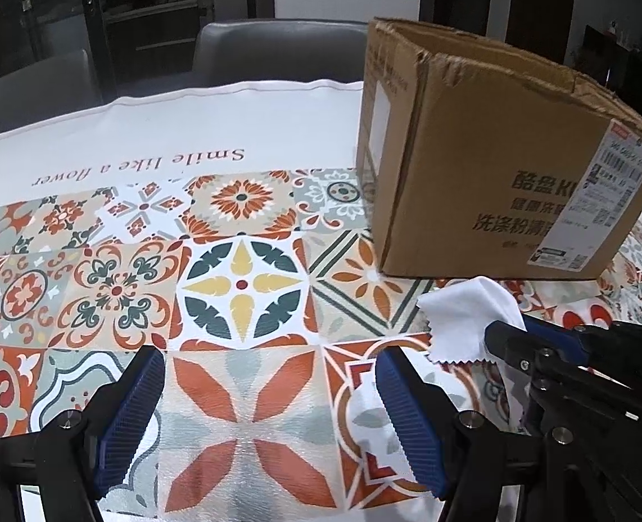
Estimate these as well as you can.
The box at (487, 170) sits 169 millimetres from the camera.
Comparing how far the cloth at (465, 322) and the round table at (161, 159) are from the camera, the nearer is the cloth.
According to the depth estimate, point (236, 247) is 247 millimetres from the camera.
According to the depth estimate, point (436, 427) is 78 millimetres from the camera.
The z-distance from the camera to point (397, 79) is 170 millimetres.
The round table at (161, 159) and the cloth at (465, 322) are 329 millimetres apart.
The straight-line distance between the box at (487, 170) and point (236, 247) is 176 millimetres.
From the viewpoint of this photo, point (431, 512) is 133 millimetres away.
